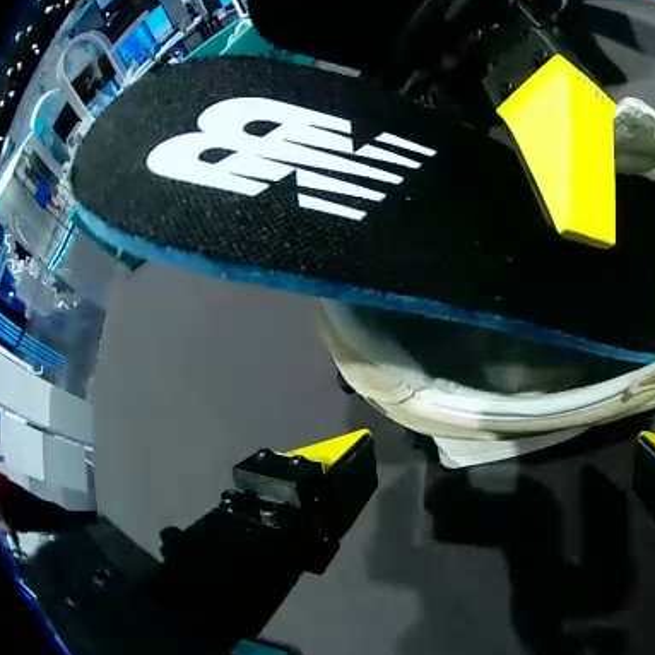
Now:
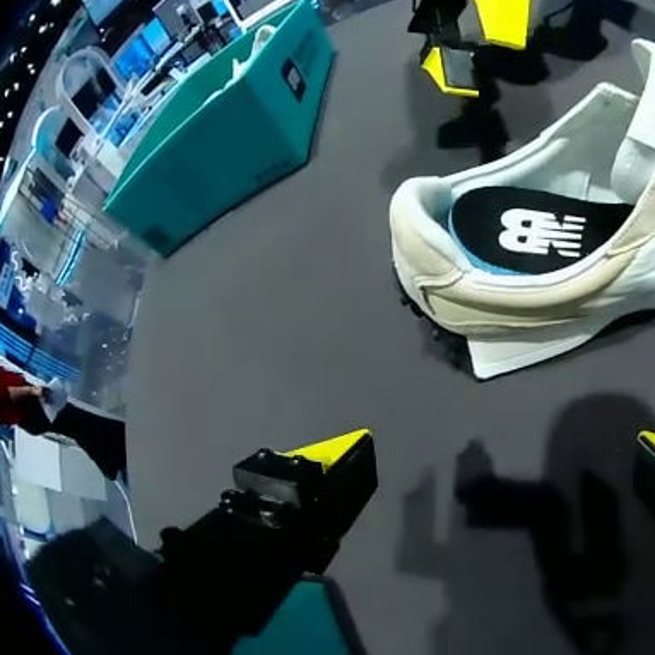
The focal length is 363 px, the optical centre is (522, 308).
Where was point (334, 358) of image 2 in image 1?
[288, 426]
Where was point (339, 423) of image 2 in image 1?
hidden
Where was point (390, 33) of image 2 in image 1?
hidden
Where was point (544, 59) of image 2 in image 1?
hidden
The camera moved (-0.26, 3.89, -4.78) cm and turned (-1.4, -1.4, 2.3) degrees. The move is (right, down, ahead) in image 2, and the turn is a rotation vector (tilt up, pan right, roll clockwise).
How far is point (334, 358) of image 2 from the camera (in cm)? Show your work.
In image 1: (288, 426)
Lens distortion: too large to triangulate
Estimated depth ≈ 23.8 cm
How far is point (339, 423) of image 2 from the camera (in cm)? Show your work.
In image 1: hidden, so can't triangulate
Estimated depth ≈ 21.8 cm
